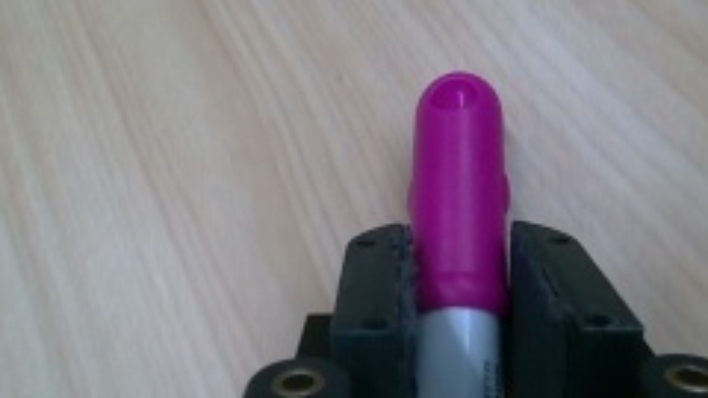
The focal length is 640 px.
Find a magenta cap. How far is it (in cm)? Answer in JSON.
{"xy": [455, 175], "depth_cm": 9.5}
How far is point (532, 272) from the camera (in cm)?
8.2
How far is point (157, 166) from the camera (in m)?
0.127
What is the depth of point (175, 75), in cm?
13.6
